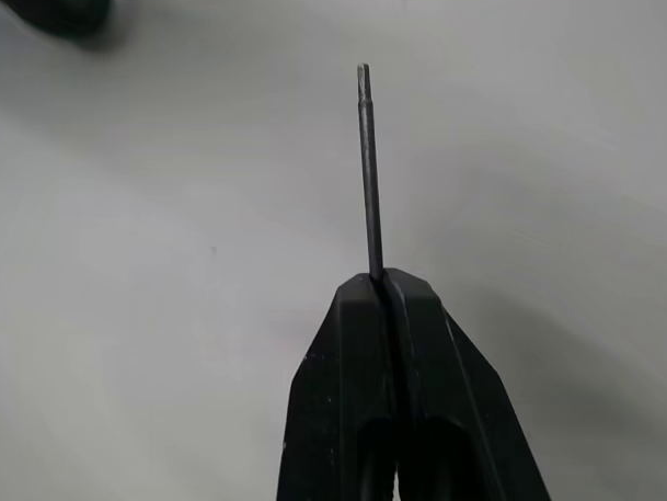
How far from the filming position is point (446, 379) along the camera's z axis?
63 millimetres

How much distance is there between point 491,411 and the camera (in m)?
0.06

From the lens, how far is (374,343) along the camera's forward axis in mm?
68

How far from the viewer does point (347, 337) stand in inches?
2.73

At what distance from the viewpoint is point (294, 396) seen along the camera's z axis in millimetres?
63

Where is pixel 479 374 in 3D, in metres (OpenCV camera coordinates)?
(0.022, 0.019, 0.065)

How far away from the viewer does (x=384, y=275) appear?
0.09 metres

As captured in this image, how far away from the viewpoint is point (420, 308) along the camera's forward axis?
0.07 metres

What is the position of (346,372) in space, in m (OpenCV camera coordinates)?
(0.002, 0.018, 0.064)

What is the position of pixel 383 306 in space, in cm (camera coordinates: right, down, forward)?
(0.9, 1.0, 8.1)

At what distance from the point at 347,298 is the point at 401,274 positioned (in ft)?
0.05

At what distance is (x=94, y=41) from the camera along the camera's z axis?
7.67 inches

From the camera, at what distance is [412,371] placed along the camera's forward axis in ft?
0.21
